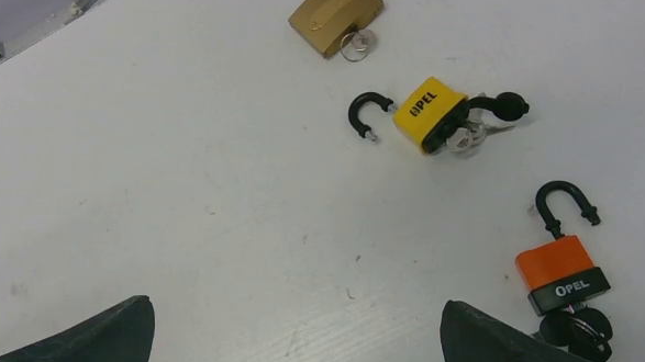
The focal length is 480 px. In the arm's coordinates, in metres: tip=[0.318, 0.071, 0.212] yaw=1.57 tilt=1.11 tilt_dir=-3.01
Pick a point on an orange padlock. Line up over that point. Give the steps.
Orange padlock: pixel (563, 274)
Going straight down, the gripper lands at: (378, 334)
Error right in the image ≈ 0.123 m
Error up in the image ≈ 0.035 m
Image right, in the arm's axes = (cos(yaw), sin(yaw)) = (cos(1.57), sin(1.57)) = (0.001, 1.000)
Image up, in the arm's axes = (-sin(yaw), cos(yaw)) = (-1.000, 0.001)
Move = error right × image right + error up × image up = 0.123 × (0.001, 1.000) + 0.035 × (-1.000, 0.001) = (-0.035, 0.123) m
Target = tip + move = (0.318, 0.071) + (-0.035, 0.123) = (0.283, 0.194) m
Distance to move = √((-0.035)² + 0.123²) = 0.128 m
Lined up to begin with (within 0.02 m)? 0.128 ≥ 0.02, so no
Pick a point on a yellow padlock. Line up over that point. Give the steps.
Yellow padlock: pixel (429, 111)
Going straight down, the gripper lands at: (378, 334)
Error right in the image ≈ 0.046 m
Error up in the image ≈ 0.159 m
Image right, in the arm's axes = (cos(yaw), sin(yaw)) = (cos(1.57), sin(1.57)) = (0.001, 1.000)
Image up, in the arm's axes = (-sin(yaw), cos(yaw)) = (-1.000, 0.001)
Move = error right × image right + error up × image up = 0.046 × (0.001, 1.000) + 0.159 × (-1.000, 0.001) = (-0.159, 0.046) m
Target = tip + move = (0.318, 0.071) + (-0.159, 0.046) = (0.159, 0.117) m
Distance to move = √((-0.159)² + 0.046²) = 0.166 m
Lined up to begin with (within 0.02 m)? 0.166 ≥ 0.02, so no
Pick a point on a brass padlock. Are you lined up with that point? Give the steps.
Brass padlock: pixel (335, 14)
Going straight down, the gripper lands at: (378, 334)
Error right in the image ≈ -0.024 m
Error up in the image ≈ 0.265 m
Image right, in the arm's axes = (cos(yaw), sin(yaw)) = (cos(1.57), sin(1.57)) = (0.001, 1.000)
Image up, in the arm's axes = (-sin(yaw), cos(yaw)) = (-1.000, 0.001)
Move = error right × image right + error up × image up = -0.024 × (0.001, 1.000) + 0.265 × (-1.000, 0.001) = (-0.265, -0.024) m
Target = tip + move = (0.318, 0.071) + (-0.265, -0.024) = (0.053, 0.047) m
Distance to move = √((-0.265)² + (-0.024)²) = 0.266 m
Lined up (within 0.02 m)? 0.266 ≥ 0.02, so no
